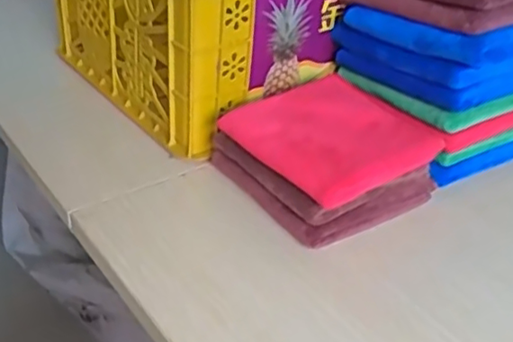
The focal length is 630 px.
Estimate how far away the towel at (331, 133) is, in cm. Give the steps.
Edge pixels: (218, 120), (443, 145)
Physical span ≈ 24.2 cm
Span in the image = √((443 − 218)² + (145 − 120)²) = 226 px
Distance = focal length × physical span ÷ span in the image = 630 × 24.2 ÷ 226 = 67.5 cm
